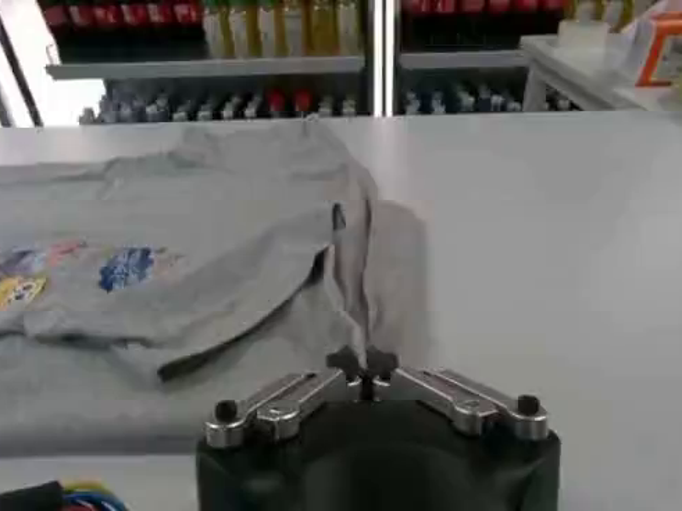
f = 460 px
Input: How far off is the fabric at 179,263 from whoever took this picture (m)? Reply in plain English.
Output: Looking through the camera, the fabric at 179,263 is about 0.333 m away.
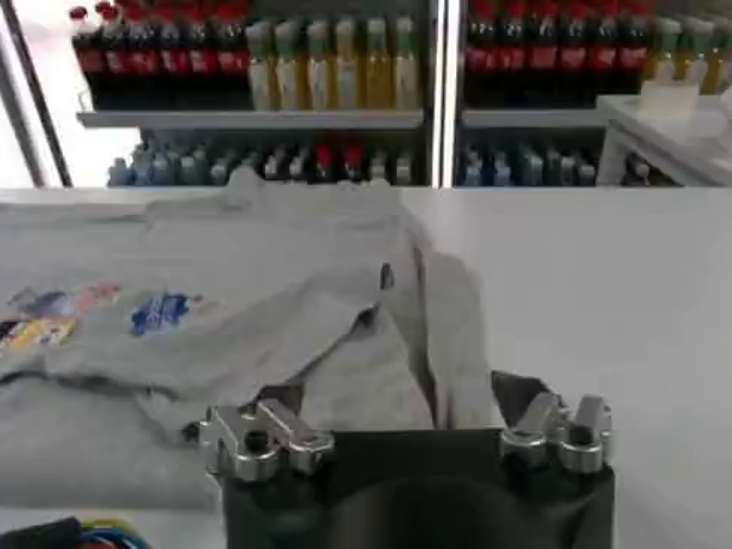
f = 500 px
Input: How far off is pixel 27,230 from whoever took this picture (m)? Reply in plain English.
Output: Looking through the camera, pixel 27,230 is about 0.482 m away.
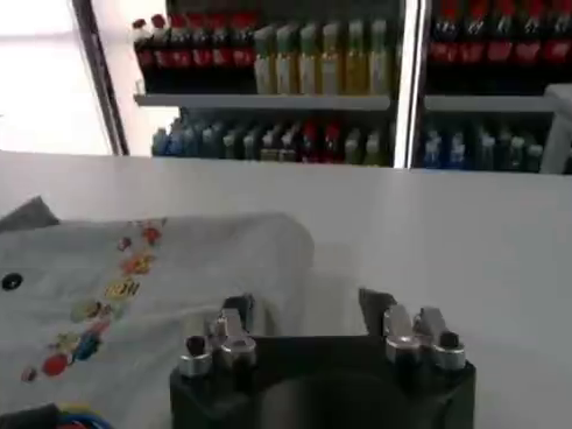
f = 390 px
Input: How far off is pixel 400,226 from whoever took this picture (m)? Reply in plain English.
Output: Looking through the camera, pixel 400,226 is about 0.369 m away.
